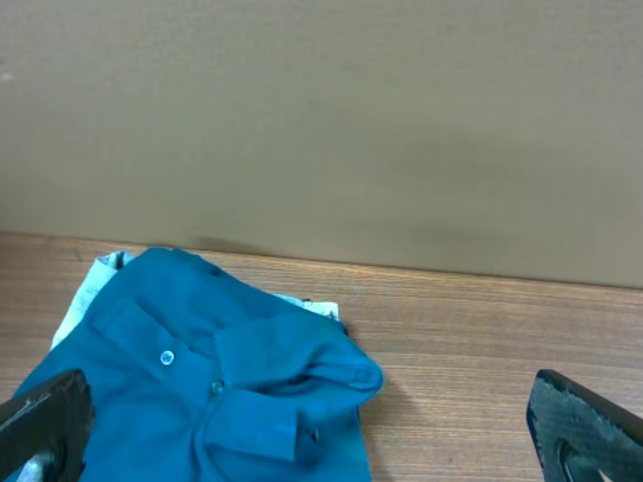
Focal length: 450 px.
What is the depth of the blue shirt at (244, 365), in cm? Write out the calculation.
Real size ≈ 27.1 cm
Edges: (39, 365), (376, 365)
Size in pixels = 376 - 39 = 337 px
Distance from the camera = focal length · real size / size in pixels = 450 · 27.1 / 337 = 36.2 cm
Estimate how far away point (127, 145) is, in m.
0.41
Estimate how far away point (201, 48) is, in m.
0.32
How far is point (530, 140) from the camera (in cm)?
35.4
